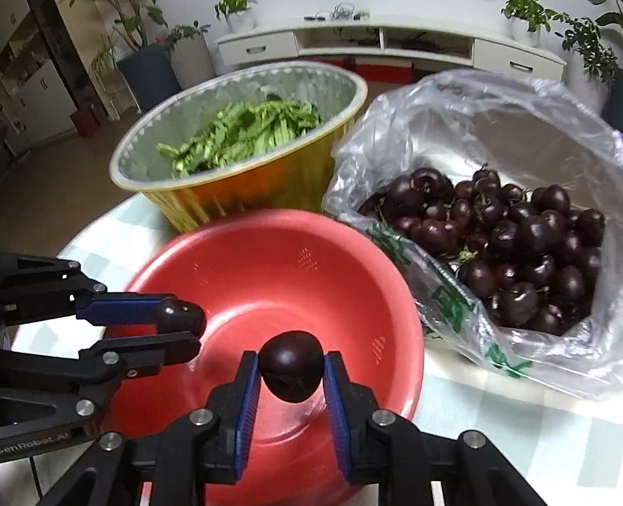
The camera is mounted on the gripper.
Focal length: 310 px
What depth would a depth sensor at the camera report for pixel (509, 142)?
18.5 cm

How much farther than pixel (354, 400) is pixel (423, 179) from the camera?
14.8 cm

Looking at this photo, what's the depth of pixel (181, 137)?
33.5 cm

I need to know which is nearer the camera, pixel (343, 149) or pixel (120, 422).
pixel (120, 422)

